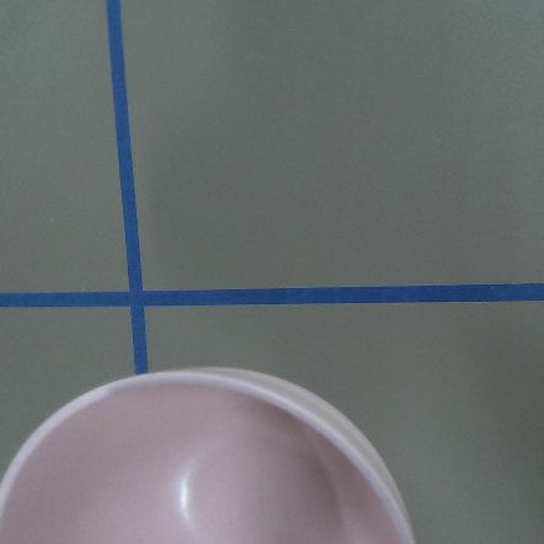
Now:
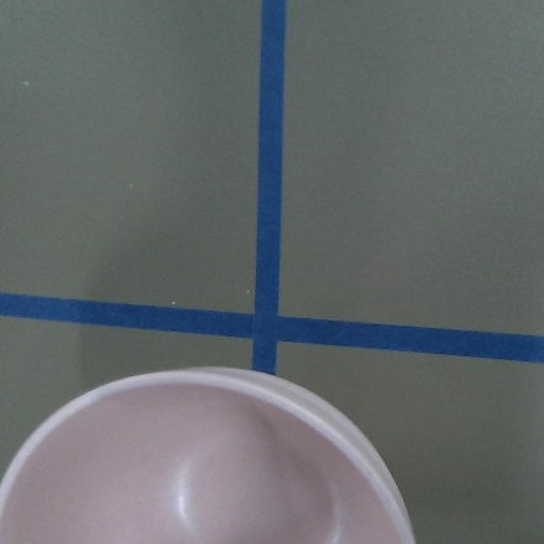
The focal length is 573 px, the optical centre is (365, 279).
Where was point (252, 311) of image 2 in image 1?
[127, 289]
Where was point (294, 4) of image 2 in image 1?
[132, 104]
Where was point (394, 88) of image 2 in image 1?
[192, 149]
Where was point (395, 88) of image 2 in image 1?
[193, 149]
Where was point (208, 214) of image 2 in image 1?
[97, 233]
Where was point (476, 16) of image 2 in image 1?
[232, 103]
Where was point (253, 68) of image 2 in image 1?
[113, 144]
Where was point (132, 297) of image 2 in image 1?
[60, 288]
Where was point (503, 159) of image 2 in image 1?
[256, 186]
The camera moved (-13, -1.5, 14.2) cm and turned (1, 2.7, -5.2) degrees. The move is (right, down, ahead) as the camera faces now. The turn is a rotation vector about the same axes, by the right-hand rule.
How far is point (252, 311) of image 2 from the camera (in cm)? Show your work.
Match in image 1: (127, 289)
Lens distortion: small
With the camera's turn undone = (127, 289) rotated by (-1, -2.7, 5.2) degrees = (94, 276)
Disparity in x = 94 - 252 = -158 px
Pixels from centre = 94 - 365 = -271 px
Depth = (focal length * move right - pixels from centre * move ahead) / disparity = (573 * (-13) - (-271) * 14.2) / (-158) = (-7449 - (-3848.2)) / (-158) = -3600.8 / (-158) = 22.8 cm
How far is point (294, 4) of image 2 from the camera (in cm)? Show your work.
Match in image 1: (132, 104)
Lens distortion: small
With the camera's turn undone = (132, 104) rotated by (-1, -2.7, 5.2) degrees = (118, 90)
Disparity in x = 118 - 294 = -176 px
Pixels from centre = 118 - 365 = -247 px
Depth = (focal length * move right - pixels from centre * move ahead) / disparity = (573 * (-13) - (-247) * 14.2) / (-176) = (-7449 - (-3507.4)) / (-176) = -3941.6 / (-176) = 22.4 cm
